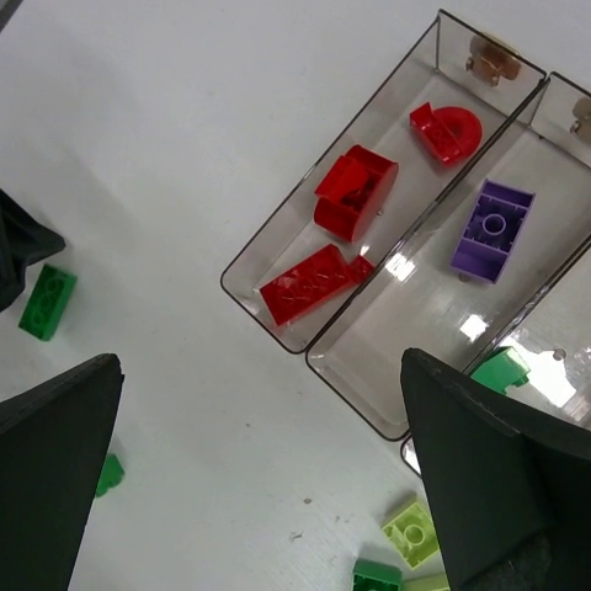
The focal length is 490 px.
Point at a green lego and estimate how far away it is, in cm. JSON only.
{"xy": [54, 286], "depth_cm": 43.2}
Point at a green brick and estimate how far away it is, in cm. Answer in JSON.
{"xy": [505, 369], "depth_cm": 29.7}
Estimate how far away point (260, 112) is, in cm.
40.0
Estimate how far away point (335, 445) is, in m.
0.355
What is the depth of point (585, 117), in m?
0.290
